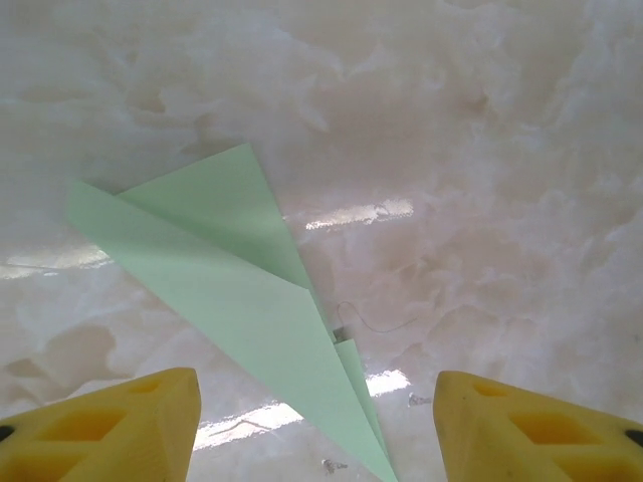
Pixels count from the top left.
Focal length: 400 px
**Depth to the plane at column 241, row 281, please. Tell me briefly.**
The camera is 6.8 in from the plane at column 241, row 281.

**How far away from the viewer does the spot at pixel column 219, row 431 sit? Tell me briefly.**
Estimated at 7.0 in.

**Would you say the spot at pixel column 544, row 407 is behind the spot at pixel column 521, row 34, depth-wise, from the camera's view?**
no

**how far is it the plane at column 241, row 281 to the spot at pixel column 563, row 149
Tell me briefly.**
Roughly 7.3 in in a straight line.

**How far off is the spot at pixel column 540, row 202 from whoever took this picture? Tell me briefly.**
Maybe 8.3 in.

